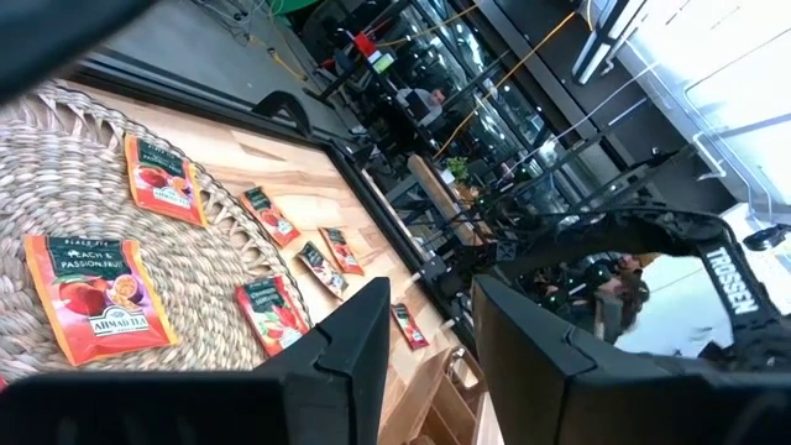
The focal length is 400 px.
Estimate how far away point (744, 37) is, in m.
2.745
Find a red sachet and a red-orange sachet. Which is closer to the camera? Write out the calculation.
Red sachet: at (334, 236), depth ≈ 57.1 cm
Red-orange sachet: at (94, 286), depth ≈ 22.3 cm
Compare the depths: 22.3 < 57.1
Closer: red-orange sachet
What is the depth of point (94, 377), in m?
0.035
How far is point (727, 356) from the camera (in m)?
0.424
